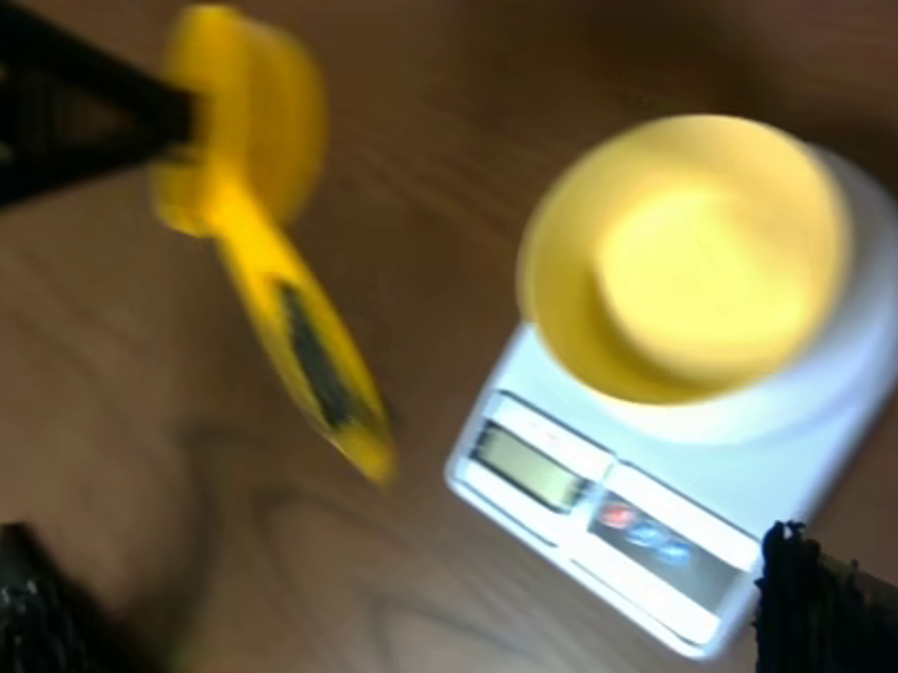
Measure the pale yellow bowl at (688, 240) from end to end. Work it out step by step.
Actual size ~ 11.4 cm
Edge pixels: (623, 134), (747, 383)
Size in pixels = sqrt((747 - 623)**2 + (383 - 134)**2) = 278 px
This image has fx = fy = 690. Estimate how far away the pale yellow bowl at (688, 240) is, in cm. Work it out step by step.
Depth = focal length * actual size / size in pixels = 690 * 11.4 / 278 = 28.3 cm
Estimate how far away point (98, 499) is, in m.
0.560
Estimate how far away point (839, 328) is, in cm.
26.9
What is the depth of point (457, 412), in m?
0.398
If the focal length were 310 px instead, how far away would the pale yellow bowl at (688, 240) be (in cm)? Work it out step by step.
Depth = focal length * actual size / size in pixels = 310 * 11.4 / 278 = 12.7 cm
